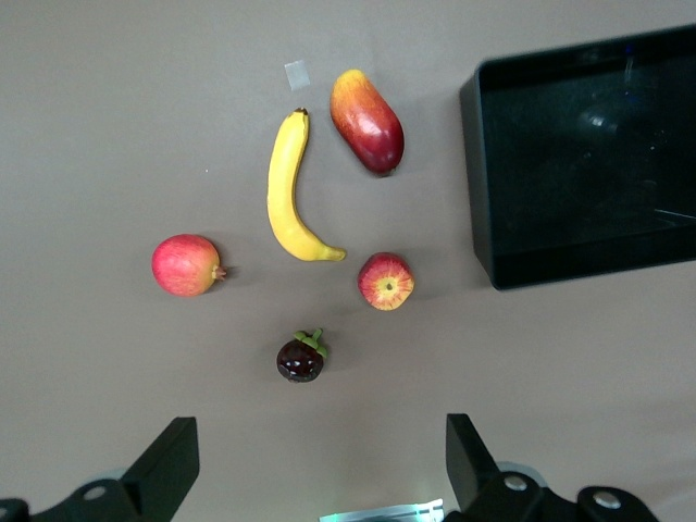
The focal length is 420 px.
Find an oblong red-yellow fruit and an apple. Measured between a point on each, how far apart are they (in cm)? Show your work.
Oblong red-yellow fruit: at (365, 120), depth ~ 46.8 cm
Apple: at (385, 277), depth ~ 50.3 cm
Difference across the image ~ 17.8 cm
Depth difference = 50.3 - 46.8 = 3.5 cm
Total distance = sqrt(difference across the image**2 + depth difference**2) = sqrt(17.8**2 + 3.5**2) = 18.1 cm
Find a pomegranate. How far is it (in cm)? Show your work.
Position in the image: (187, 266)
Opposite edges: (156, 280), (215, 250)
Size in the image = sqrt((215 - 156)**2 + (280 - 250)**2) = 66 px
Real size ~ 7.7 cm
Distance = focal length * real size / size in the image = 420 * 7.7 / 66 = 49.0 cm
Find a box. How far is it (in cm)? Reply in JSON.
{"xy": [581, 131], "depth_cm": 51.8}
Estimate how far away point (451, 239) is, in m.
0.552
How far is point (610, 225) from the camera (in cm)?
54.7
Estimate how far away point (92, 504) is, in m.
0.099
